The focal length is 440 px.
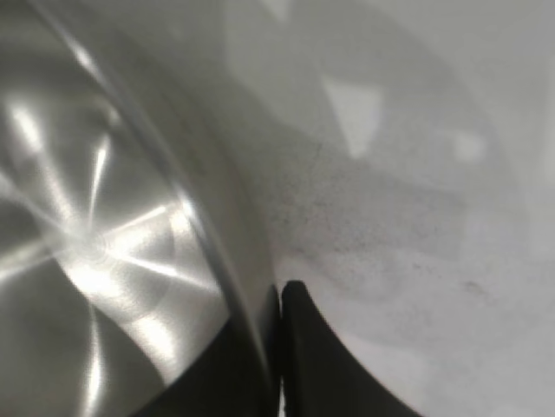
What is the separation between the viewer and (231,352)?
0.277ft

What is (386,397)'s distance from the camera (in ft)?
0.236

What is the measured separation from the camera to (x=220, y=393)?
0.233 feet

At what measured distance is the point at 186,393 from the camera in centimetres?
7.0

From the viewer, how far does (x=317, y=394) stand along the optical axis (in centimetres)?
7.1

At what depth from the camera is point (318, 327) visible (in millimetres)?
96

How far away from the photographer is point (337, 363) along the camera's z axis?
0.268 ft

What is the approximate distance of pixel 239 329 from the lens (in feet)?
0.307
